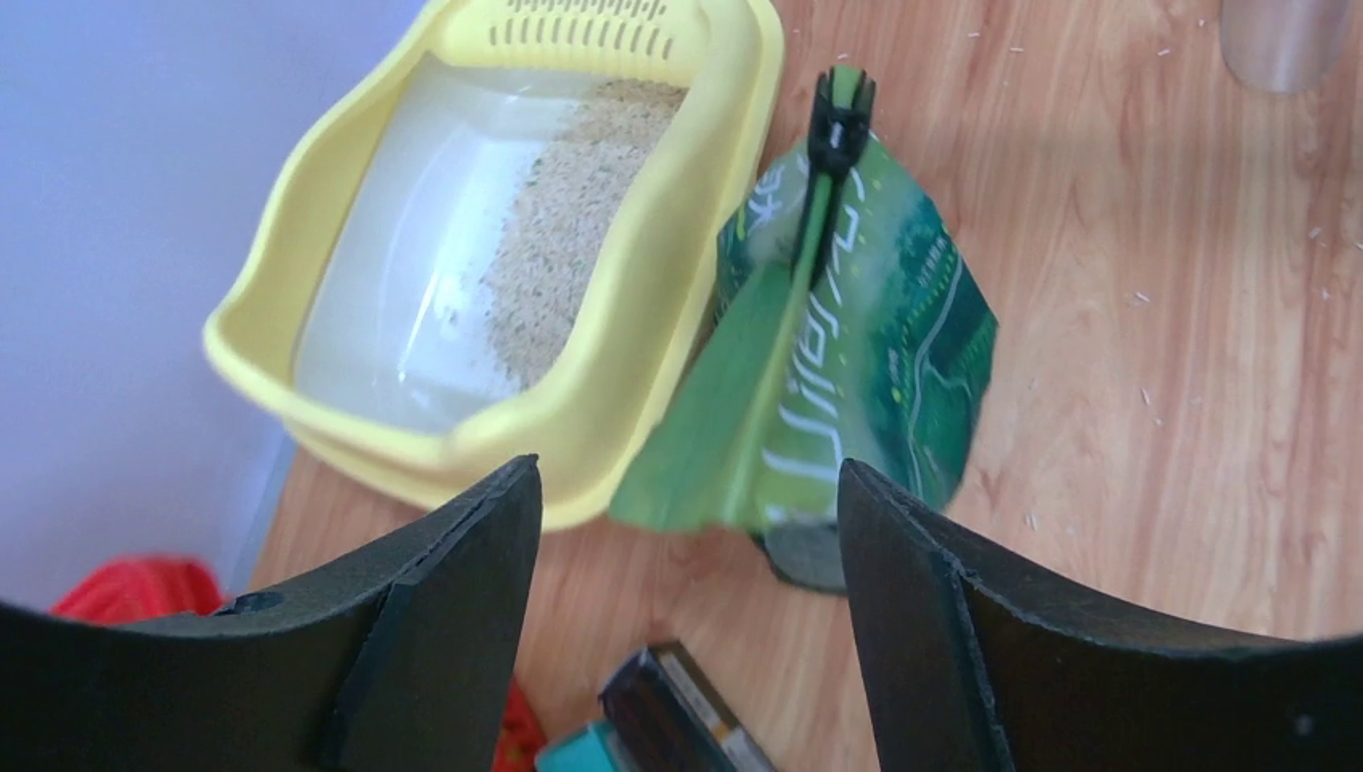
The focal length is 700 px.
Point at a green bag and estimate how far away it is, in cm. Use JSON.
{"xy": [839, 373], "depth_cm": 26.9}
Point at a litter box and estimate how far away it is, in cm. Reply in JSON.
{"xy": [362, 333], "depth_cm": 50.1}
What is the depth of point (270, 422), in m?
0.567
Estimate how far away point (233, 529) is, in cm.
55.2
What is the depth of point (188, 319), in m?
0.492
